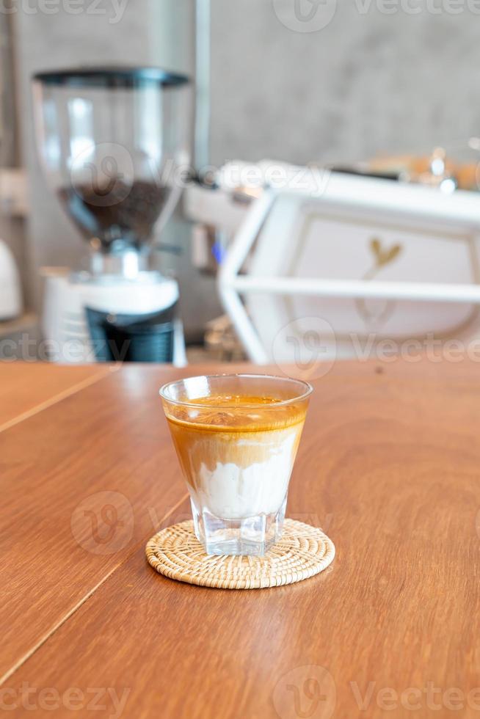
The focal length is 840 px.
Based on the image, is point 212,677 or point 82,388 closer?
point 212,677

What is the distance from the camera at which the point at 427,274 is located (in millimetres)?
1807

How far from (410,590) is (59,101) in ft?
5.34

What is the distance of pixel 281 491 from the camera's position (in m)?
0.42

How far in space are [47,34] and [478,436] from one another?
2.34 metres

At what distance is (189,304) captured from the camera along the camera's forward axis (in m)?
3.03

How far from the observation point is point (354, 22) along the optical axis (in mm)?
2902

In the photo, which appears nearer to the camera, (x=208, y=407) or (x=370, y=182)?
(x=208, y=407)

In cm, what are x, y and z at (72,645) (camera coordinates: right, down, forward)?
(-7, 11, 34)

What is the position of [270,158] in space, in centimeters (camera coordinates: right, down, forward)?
(11, -73, 304)

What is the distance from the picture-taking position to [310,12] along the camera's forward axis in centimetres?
290

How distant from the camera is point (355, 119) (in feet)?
9.77

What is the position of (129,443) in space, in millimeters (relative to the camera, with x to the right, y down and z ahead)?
(-83, 63, 628)

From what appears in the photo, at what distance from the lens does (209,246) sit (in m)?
2.55

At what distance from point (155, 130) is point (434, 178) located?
684 millimetres

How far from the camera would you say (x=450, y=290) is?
65.0 inches

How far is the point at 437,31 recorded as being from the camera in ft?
9.46

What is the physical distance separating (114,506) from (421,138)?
2.75 meters

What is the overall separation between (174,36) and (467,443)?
256 cm

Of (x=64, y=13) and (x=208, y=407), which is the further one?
(x=64, y=13)

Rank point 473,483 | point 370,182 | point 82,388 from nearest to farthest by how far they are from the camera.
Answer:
1. point 473,483
2. point 82,388
3. point 370,182

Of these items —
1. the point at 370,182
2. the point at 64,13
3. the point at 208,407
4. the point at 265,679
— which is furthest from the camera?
the point at 64,13

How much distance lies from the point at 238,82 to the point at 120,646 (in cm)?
287
